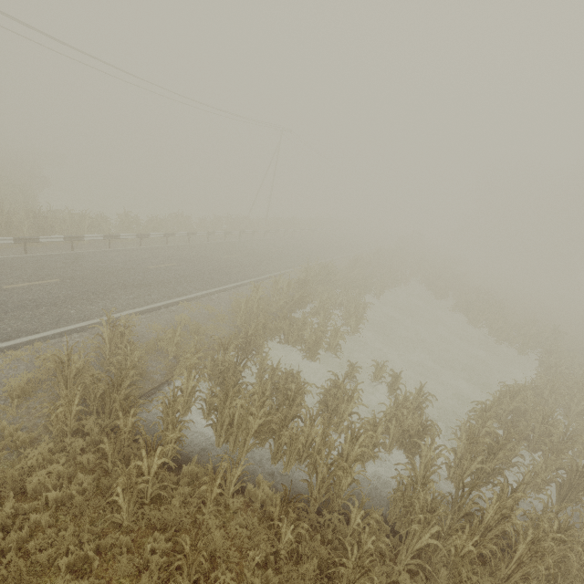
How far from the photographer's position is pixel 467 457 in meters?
7.86

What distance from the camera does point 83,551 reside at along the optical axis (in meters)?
4.92

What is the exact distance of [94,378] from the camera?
756cm

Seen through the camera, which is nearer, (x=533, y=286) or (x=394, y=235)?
(x=533, y=286)

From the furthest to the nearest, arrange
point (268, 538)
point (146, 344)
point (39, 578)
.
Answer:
point (146, 344)
point (268, 538)
point (39, 578)

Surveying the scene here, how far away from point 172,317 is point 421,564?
10.8 meters

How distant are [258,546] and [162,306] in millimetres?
9648

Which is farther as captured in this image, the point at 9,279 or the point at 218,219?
the point at 218,219

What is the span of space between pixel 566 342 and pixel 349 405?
2171 cm

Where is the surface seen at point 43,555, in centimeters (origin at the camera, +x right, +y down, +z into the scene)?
(-388, 411, 455)

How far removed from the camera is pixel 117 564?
4629 mm

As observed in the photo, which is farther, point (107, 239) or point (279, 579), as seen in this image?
point (107, 239)

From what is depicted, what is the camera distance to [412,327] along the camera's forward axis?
1959 centimetres

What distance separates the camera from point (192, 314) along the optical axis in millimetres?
12758

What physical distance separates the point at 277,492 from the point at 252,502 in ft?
2.05

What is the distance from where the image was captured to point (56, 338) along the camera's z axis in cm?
927

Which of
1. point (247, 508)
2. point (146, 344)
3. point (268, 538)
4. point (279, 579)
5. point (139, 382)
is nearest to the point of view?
point (279, 579)

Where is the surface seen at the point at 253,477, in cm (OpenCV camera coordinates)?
(-91, 437, 687)

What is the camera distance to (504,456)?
26.5ft
